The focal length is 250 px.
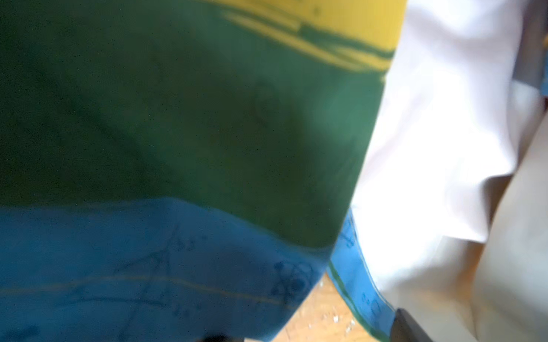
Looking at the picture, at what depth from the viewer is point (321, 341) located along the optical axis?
0.122 metres

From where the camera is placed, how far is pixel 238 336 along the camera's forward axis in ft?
0.293

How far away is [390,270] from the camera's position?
13.1cm

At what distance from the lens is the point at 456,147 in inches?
3.93

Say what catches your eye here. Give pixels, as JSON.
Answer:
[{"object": "hem", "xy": [140, 282]}]

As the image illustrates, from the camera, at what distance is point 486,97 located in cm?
9.5

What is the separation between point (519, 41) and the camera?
0.340 ft

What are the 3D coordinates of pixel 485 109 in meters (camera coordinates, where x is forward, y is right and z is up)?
(0.096, 0.091, 0.025)

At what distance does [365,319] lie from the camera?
0.420 feet

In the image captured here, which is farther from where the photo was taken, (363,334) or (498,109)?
(363,334)

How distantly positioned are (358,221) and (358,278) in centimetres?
3.2

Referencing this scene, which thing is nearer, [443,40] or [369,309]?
[443,40]

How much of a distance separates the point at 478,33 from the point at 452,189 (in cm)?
6.5

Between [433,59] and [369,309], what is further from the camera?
[369,309]

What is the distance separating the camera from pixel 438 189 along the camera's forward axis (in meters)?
0.108

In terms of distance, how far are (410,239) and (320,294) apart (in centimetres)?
5.9

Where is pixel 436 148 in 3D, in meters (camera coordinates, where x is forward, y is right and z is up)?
(0.097, 0.070, 0.009)

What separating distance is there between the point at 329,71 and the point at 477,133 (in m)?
0.076
